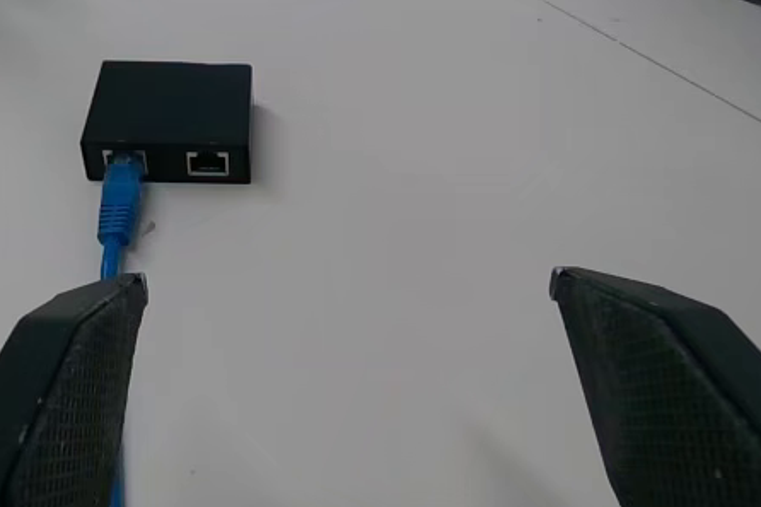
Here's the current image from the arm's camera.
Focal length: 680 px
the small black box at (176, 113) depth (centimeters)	21.9
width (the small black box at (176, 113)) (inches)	2.0
